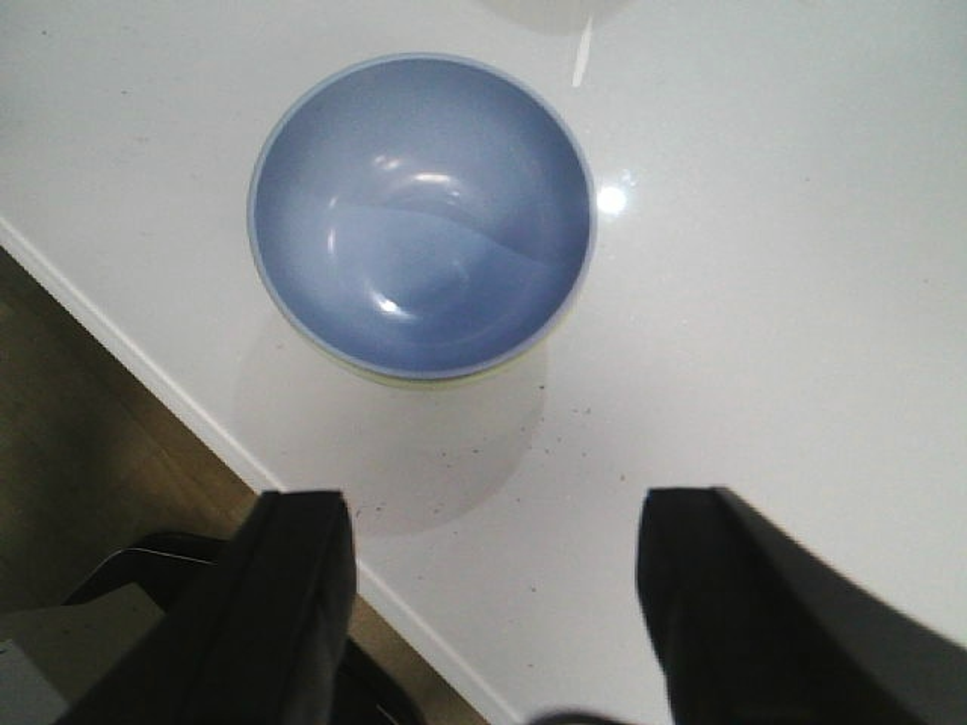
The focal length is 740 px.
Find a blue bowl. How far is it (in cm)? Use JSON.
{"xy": [420, 195], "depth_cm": 34.4}
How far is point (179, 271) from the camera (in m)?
0.356
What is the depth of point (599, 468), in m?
0.328
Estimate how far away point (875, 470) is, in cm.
33.0
